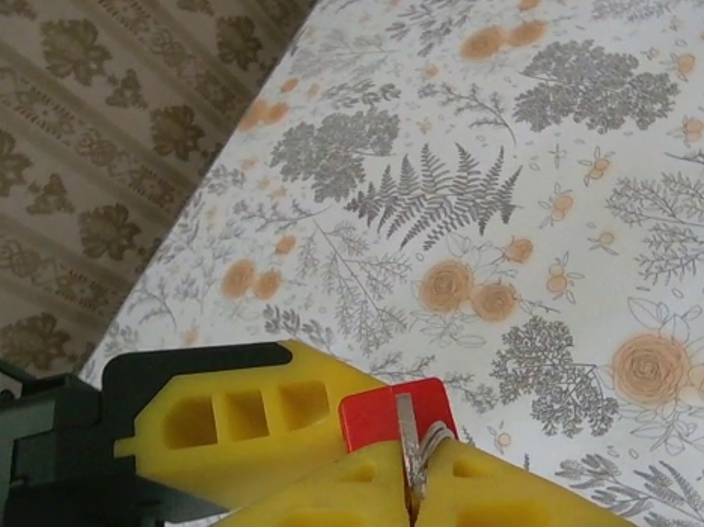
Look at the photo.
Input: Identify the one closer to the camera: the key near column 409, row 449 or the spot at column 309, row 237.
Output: the key near column 409, row 449
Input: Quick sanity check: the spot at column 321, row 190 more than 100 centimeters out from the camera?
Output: no
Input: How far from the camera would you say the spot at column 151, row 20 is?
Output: 66.9 centimeters
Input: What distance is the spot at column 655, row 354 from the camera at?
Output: 31.2 centimeters
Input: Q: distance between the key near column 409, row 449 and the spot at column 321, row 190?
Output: 46.6 centimeters
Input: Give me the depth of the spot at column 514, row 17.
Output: 50.4 centimeters
